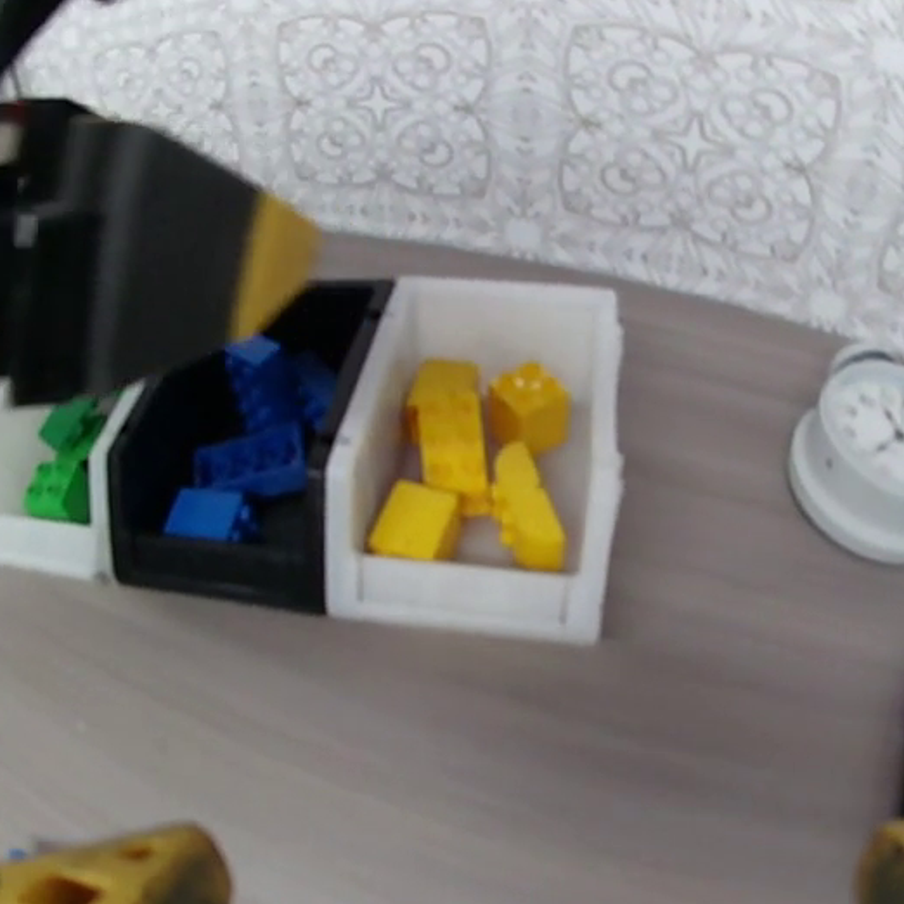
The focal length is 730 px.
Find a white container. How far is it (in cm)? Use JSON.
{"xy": [492, 324], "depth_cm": 38.8}
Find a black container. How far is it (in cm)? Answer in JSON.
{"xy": [184, 411], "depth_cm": 35.7}
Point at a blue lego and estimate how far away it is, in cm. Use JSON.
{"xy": [203, 513], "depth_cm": 33.3}
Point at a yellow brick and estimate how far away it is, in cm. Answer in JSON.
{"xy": [419, 518], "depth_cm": 33.6}
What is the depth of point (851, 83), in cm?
37.1
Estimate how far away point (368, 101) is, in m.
0.48
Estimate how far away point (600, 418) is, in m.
0.32
